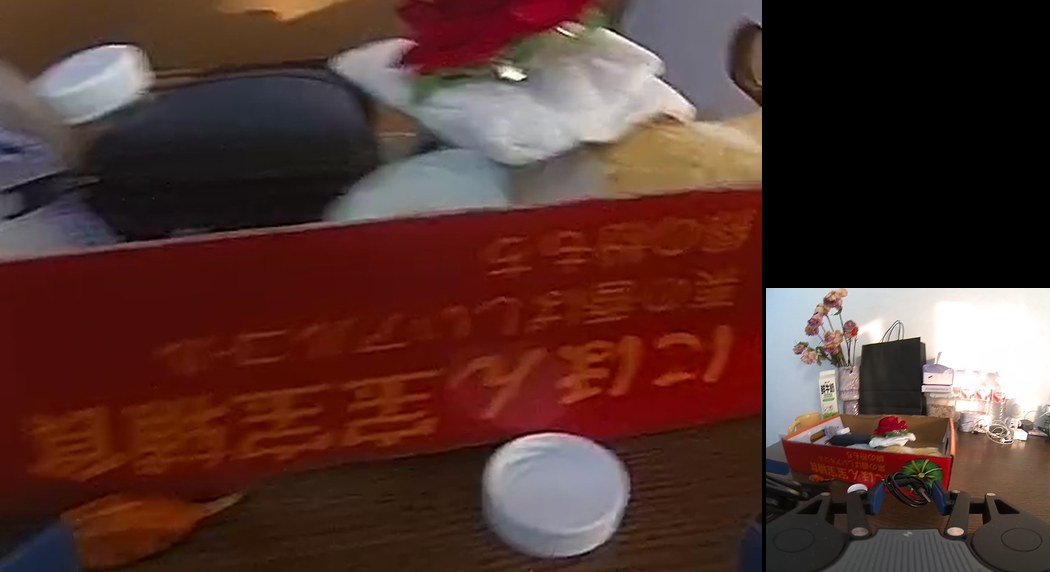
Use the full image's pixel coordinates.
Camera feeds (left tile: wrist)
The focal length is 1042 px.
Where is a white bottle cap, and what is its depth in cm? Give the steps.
Location: (552, 493)
Edge pixels: (480, 497), (630, 497)
Apparent size = 630 - 480 = 150 px
True size: about 3.2 cm
Distance from the camera = focal length * true size / apparent size = 1042 * 3.2 / 150 = 22.2 cm
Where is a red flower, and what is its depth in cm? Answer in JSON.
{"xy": [508, 3], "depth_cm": 25.7}
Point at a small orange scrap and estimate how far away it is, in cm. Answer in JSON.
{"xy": [139, 523], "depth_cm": 20.6}
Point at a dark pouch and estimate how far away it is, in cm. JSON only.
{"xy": [230, 159], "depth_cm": 23.1}
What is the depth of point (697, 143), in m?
0.241
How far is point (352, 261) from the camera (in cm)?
19.0
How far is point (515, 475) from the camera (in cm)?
21.9
